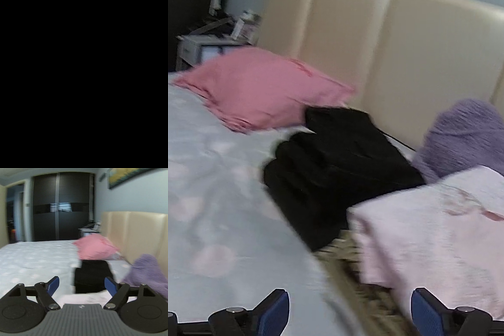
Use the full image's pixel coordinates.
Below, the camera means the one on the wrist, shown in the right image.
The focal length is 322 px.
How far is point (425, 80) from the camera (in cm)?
86.2
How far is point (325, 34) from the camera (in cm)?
108.8
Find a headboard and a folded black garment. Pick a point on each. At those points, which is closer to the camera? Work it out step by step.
Headboard: at (437, 50), depth ≈ 80.6 cm
Folded black garment: at (342, 172), depth ≈ 43.9 cm
Depths: 43.9 < 80.6
Closer: folded black garment
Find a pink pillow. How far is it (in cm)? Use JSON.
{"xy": [268, 89], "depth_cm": 85.9}
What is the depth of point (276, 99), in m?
0.849
